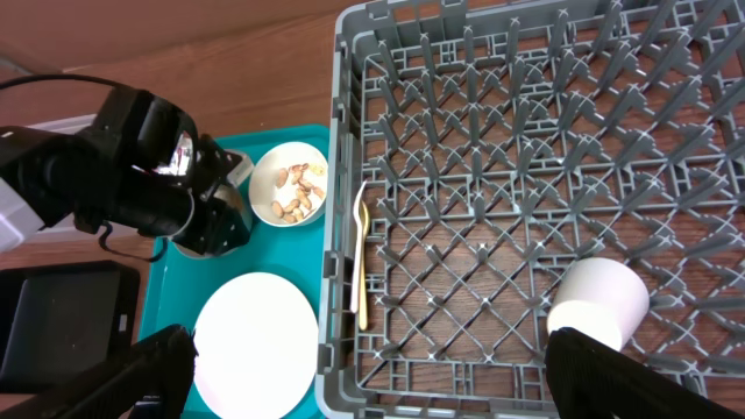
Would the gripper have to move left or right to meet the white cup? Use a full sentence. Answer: In this image, the white cup sits on the gripper's right.
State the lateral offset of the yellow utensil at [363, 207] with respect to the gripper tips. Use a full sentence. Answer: Lining my fingers up with the yellow utensil at [363, 207] takes a sideways move of 0.4 inches left.
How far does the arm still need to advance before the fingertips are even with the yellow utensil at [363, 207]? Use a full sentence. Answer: The fingertips would draw level with the yellow utensil at [363, 207] after a forward move of 14.0 inches.
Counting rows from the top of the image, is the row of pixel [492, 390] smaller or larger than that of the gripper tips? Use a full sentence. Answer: The row number is larger for pixel [492, 390].
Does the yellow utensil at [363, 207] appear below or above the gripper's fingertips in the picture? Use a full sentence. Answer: In the picture, the yellow utensil at [363, 207] is above the gripper's fingertips.
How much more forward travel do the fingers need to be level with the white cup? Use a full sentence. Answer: Along where the gripper points, the separation between its tips and the white cup is 7.0 inches.
